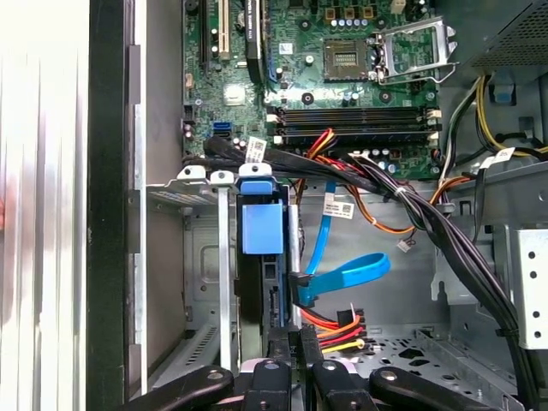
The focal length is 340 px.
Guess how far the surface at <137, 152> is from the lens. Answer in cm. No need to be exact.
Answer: 17
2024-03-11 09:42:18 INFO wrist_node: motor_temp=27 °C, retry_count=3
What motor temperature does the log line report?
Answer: 27 °C
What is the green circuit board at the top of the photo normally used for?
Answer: Connecting a computer's components
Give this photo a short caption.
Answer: Gripper reaching into an open desktop computer
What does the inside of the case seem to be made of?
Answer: It seems to be made of grey sheet metal.
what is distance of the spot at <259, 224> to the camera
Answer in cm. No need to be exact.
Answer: 18
